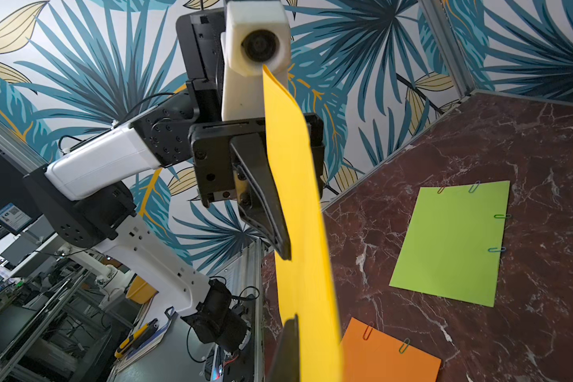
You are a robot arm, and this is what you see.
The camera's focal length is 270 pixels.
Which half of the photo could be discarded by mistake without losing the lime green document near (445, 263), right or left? left
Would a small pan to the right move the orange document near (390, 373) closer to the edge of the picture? no
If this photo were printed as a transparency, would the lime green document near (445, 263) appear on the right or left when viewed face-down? left
